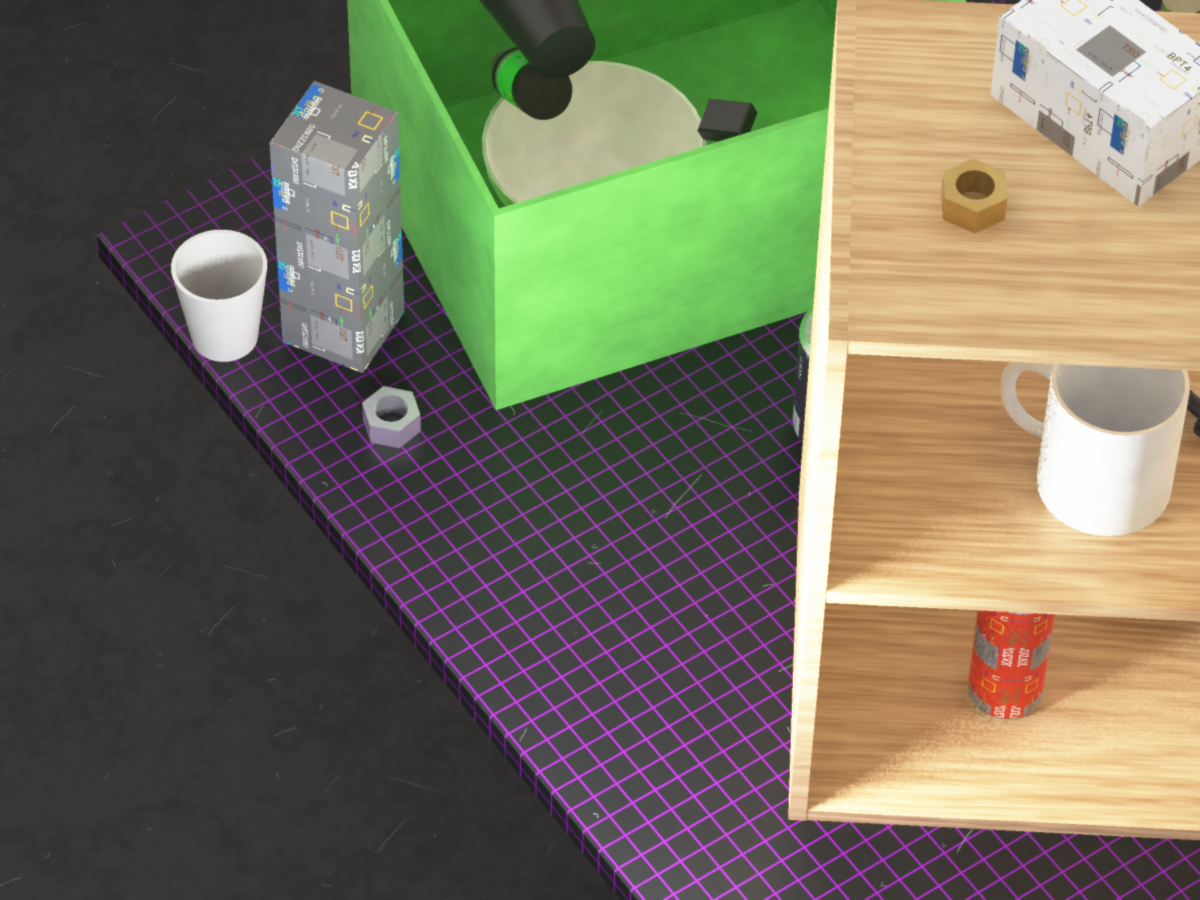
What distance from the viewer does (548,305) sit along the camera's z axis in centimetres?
334.0

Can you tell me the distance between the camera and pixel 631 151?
3554 mm

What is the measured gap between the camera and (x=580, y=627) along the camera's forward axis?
3.289 metres

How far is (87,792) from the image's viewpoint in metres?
4.227

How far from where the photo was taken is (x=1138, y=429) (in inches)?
119.95

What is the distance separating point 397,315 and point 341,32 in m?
1.412

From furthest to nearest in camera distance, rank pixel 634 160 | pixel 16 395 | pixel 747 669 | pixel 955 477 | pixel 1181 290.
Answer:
pixel 16 395
pixel 634 160
pixel 747 669
pixel 955 477
pixel 1181 290

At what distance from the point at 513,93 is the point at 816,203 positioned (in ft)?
0.798

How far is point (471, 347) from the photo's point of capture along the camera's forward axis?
3424mm

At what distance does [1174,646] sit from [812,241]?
0.413m

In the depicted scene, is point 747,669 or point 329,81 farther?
point 329,81

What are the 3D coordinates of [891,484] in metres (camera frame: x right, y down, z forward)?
(0.193, 0.023, 3.033)

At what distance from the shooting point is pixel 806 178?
131.83 inches

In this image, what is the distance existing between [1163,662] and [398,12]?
771mm

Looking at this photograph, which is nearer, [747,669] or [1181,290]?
[1181,290]

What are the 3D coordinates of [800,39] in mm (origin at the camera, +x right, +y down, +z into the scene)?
(160, -327, 3643)

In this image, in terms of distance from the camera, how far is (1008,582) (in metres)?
2.984
